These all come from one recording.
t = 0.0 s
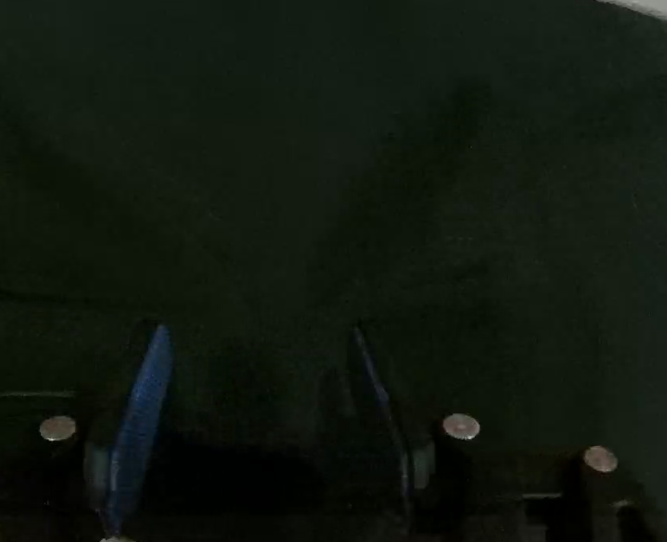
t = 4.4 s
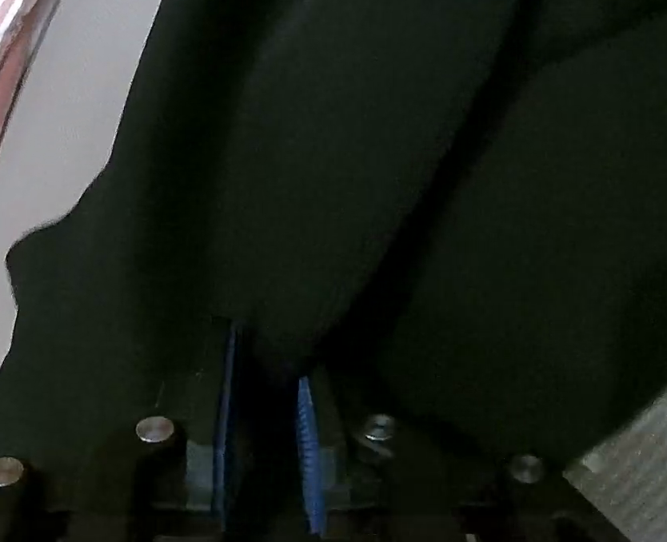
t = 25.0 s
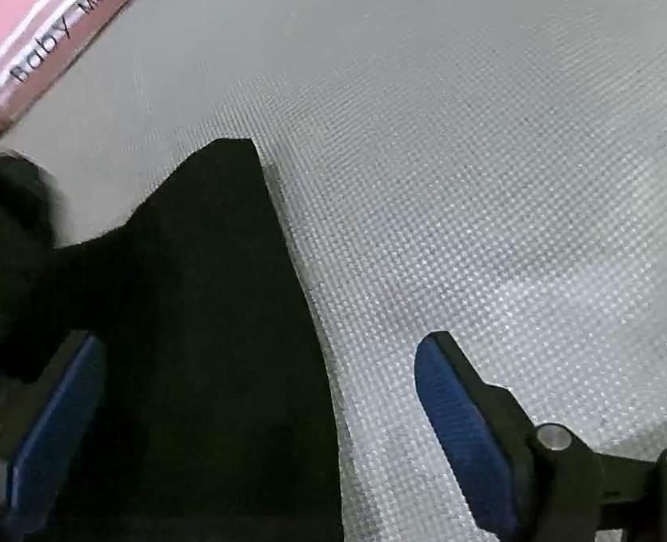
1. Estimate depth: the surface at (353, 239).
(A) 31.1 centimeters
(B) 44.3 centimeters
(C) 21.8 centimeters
(C)
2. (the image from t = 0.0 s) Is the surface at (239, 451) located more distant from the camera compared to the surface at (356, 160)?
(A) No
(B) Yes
(A)
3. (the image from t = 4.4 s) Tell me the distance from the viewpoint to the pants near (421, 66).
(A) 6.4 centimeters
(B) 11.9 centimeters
(B)
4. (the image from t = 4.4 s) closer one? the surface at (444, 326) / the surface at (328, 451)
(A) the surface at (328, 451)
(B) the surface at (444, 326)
(A)
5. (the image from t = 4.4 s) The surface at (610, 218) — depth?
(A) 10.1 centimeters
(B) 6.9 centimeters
(A)
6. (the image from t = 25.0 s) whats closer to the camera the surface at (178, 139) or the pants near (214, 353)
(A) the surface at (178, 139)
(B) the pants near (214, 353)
(B)
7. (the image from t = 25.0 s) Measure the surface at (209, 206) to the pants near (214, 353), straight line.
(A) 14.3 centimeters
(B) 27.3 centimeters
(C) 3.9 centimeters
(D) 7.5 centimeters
(D)
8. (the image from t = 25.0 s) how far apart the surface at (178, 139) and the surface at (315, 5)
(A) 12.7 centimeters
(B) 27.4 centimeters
(A)
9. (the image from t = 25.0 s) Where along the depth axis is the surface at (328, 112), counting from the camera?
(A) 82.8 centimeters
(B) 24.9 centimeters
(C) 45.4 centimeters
(B)
